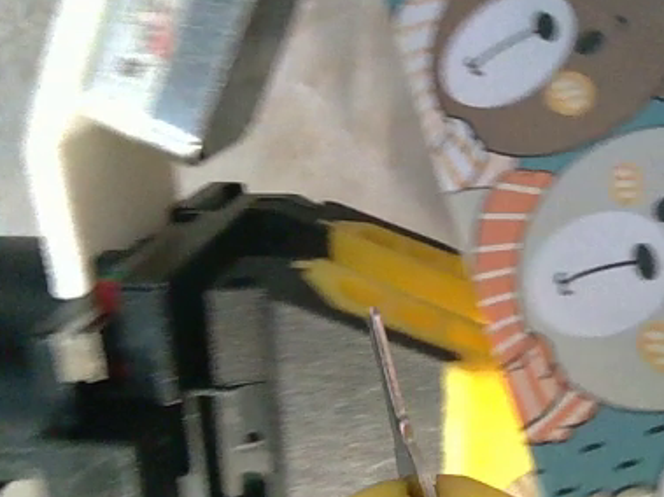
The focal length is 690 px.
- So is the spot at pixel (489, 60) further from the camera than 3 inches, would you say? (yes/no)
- yes
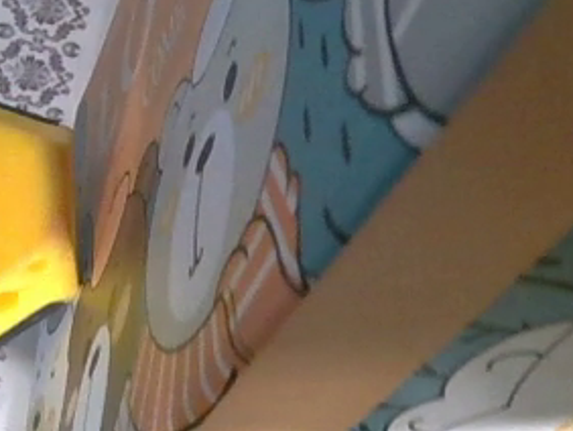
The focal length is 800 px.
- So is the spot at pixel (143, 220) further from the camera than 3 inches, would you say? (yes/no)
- yes
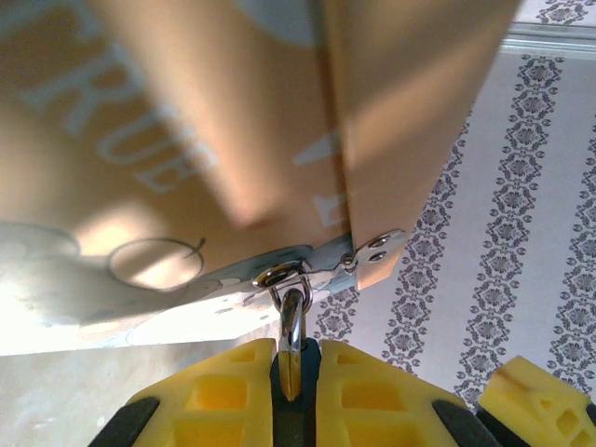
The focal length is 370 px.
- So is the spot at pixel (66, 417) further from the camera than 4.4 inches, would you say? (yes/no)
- yes
